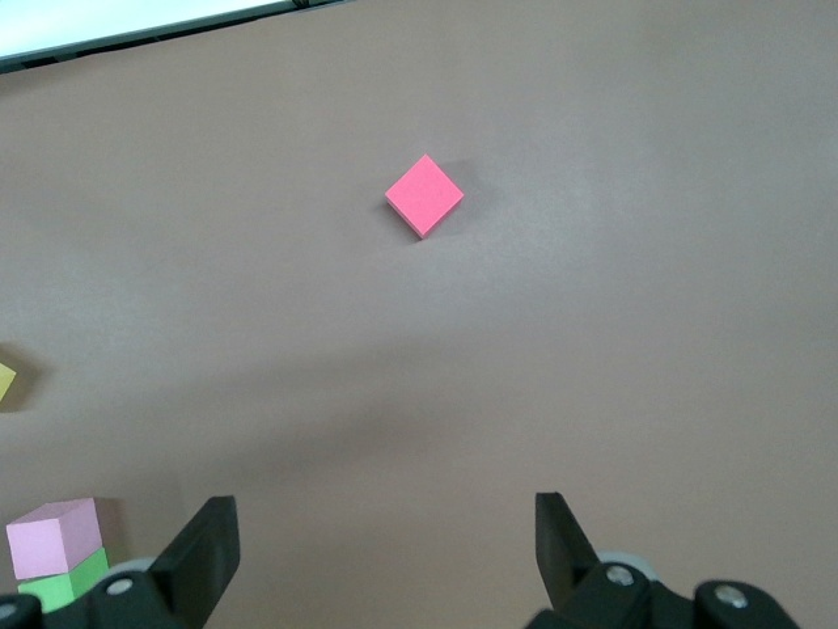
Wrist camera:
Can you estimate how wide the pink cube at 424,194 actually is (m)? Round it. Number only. 0.06
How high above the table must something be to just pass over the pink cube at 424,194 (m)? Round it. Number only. 0.06
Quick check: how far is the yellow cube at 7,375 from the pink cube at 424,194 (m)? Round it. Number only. 0.53
